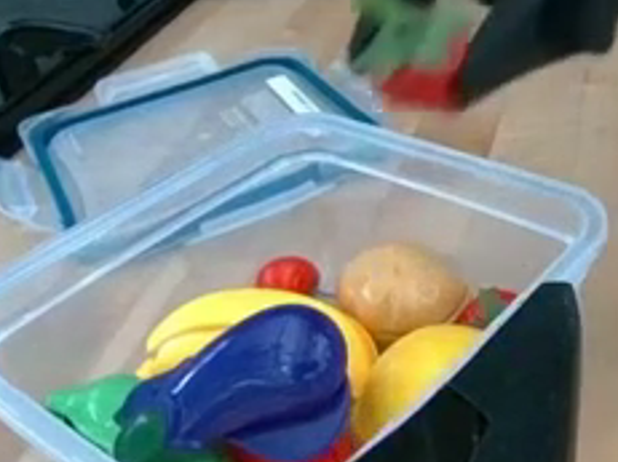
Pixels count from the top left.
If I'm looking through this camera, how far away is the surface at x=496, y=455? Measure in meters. 0.064 meters
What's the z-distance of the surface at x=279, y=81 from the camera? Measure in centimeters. 56.8 centimeters
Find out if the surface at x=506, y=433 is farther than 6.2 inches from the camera No
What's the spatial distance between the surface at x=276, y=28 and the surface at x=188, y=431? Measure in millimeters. 452 millimeters
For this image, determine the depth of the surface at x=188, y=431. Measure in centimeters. 27.2 centimeters
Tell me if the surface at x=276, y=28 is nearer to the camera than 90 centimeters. Yes
